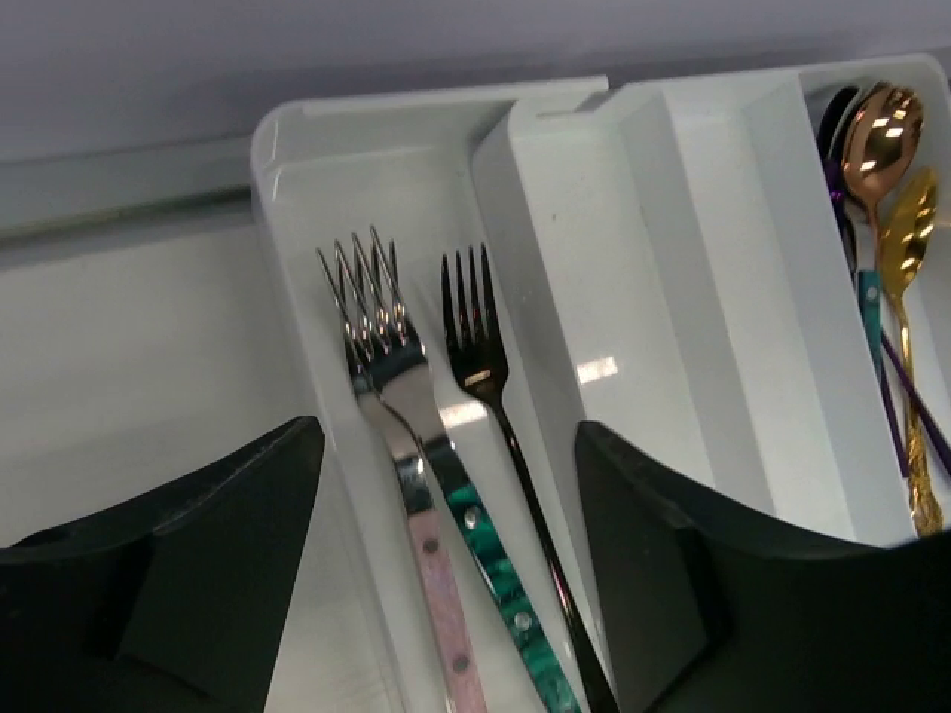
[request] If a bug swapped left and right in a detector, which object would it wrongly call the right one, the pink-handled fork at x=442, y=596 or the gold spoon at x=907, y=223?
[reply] the pink-handled fork
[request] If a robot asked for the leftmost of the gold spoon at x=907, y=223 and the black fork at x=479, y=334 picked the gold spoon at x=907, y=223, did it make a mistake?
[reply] yes
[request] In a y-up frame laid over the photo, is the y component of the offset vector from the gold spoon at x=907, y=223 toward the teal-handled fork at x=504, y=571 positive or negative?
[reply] negative
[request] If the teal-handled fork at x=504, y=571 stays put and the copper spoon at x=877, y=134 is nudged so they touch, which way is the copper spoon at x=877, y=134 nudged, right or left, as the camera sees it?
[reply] left
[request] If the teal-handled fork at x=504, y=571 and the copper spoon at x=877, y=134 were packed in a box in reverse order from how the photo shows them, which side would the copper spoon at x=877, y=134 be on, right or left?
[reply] left
